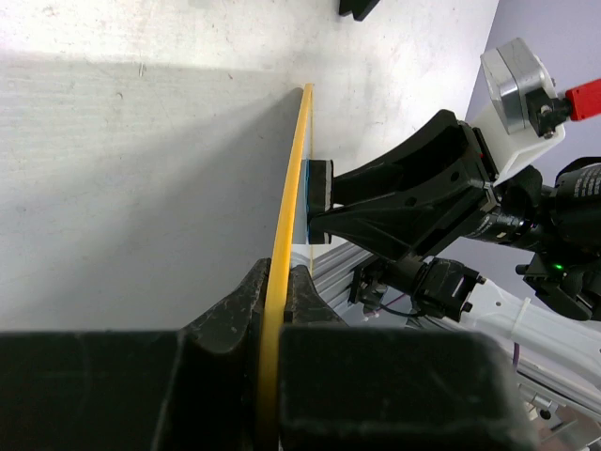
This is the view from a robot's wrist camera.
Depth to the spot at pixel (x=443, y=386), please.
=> 3.2 centimeters
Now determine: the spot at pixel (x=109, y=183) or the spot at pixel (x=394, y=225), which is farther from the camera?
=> The spot at pixel (x=394, y=225)
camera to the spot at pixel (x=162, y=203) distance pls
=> 25.4 centimeters
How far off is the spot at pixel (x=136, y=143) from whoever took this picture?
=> 22.4 centimeters
